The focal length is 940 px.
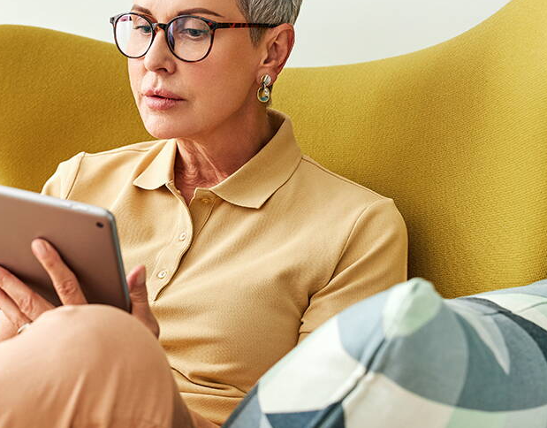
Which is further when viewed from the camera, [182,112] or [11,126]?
[11,126]

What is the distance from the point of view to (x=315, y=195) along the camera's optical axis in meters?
1.45

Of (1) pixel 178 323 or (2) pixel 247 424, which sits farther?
(1) pixel 178 323

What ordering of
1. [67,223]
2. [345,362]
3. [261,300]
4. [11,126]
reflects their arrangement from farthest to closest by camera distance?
[11,126] → [261,300] → [67,223] → [345,362]

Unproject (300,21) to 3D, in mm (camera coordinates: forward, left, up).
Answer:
(1976, -55, 401)

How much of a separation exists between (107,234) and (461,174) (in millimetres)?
616

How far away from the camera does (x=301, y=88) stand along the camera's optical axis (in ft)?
5.58

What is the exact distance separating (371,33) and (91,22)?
600 millimetres

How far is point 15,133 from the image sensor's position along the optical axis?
1.69 metres

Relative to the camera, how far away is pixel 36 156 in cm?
171

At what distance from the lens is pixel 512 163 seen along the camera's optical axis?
1.31 meters

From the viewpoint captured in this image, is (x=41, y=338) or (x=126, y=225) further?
(x=126, y=225)

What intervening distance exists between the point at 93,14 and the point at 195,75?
2.26ft

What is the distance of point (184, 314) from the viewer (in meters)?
1.35

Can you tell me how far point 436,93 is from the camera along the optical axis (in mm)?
1514

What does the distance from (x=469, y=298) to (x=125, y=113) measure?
878mm

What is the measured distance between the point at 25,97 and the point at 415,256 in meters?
0.76

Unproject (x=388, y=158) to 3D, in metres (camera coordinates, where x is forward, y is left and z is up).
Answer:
(1.56, -0.19, 0.09)

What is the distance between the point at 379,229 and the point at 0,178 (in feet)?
2.38

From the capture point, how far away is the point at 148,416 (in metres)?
0.88

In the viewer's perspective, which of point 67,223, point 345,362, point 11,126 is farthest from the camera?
point 11,126

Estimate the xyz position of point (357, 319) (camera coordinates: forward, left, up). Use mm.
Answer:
(819, -73, -91)

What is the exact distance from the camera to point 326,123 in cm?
166
